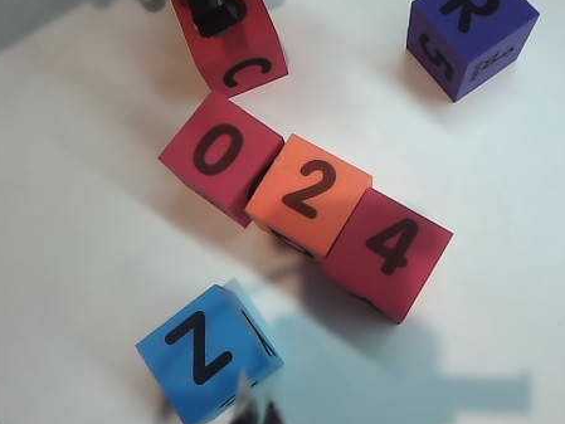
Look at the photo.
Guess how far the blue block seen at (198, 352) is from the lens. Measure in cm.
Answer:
28 cm
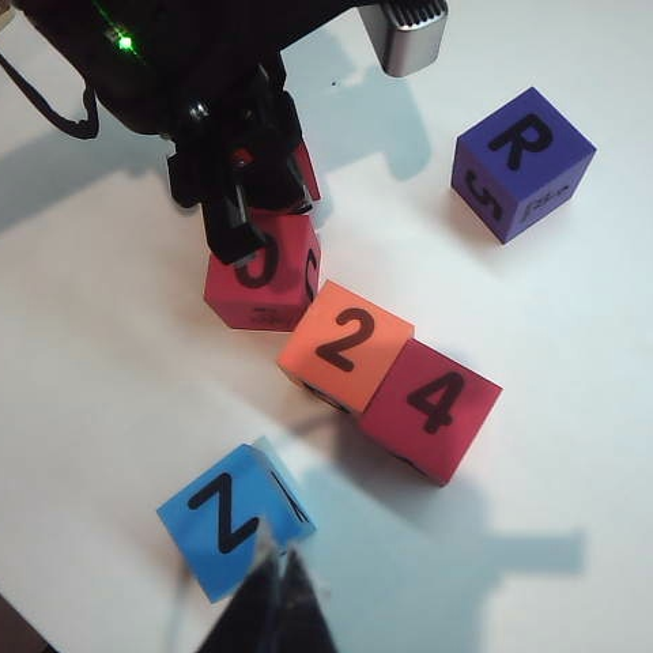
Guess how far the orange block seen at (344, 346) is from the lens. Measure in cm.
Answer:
30 cm
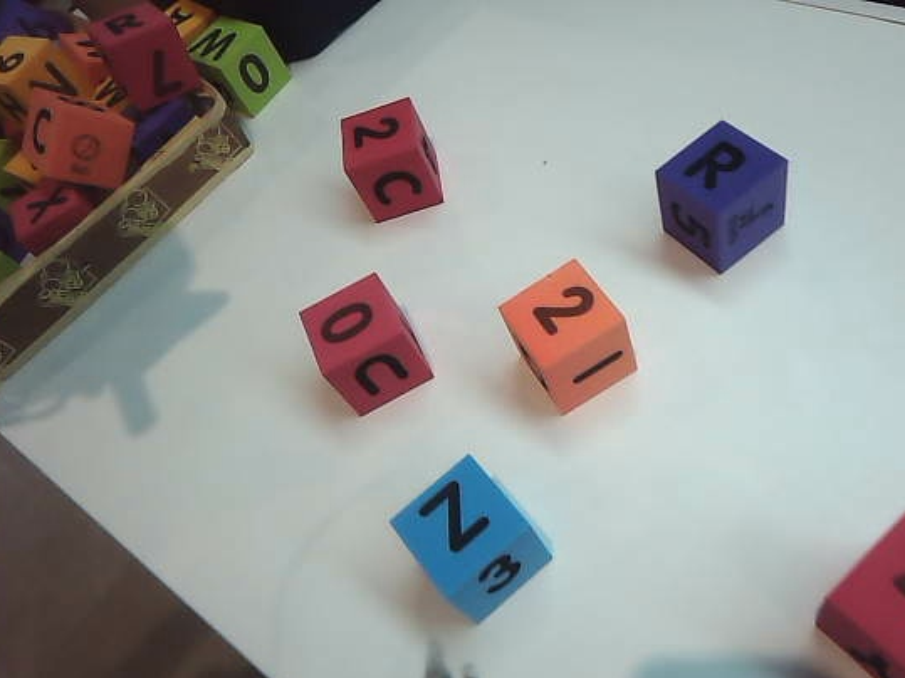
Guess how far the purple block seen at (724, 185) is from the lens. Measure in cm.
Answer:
41 cm
